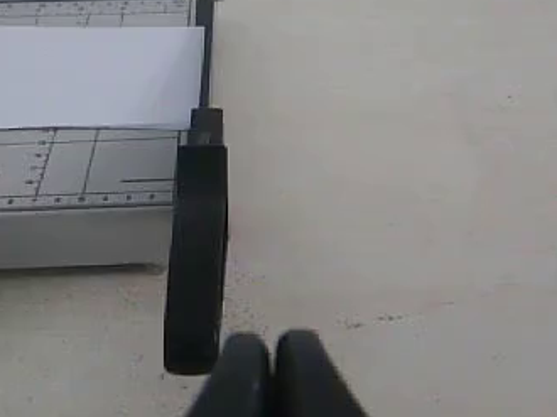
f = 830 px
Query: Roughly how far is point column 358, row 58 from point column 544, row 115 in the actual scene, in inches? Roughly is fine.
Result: Around 5 inches
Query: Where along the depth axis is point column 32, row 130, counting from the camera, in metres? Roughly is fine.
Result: Around 0.40 metres
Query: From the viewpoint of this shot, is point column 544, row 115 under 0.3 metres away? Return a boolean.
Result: False
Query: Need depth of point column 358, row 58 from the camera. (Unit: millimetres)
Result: Around 520 millimetres
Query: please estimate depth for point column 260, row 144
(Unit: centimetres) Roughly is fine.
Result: Around 45 centimetres
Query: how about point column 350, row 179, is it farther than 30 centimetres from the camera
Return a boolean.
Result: True
